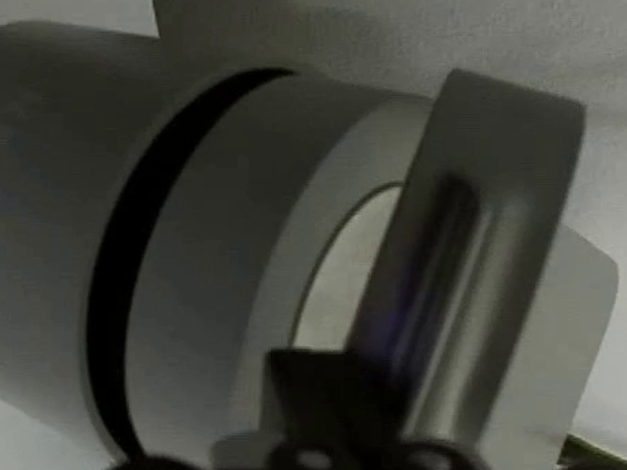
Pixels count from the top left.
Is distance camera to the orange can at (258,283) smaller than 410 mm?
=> orange can not found
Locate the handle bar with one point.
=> (484,243)
